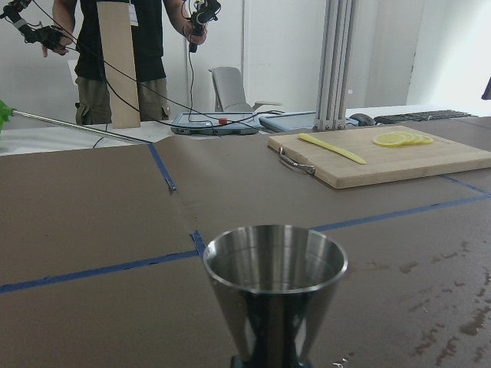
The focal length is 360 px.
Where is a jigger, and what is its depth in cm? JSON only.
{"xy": [275, 275], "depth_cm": 18.1}
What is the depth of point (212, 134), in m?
1.168
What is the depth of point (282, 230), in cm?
18.3
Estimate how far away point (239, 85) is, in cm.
244.4
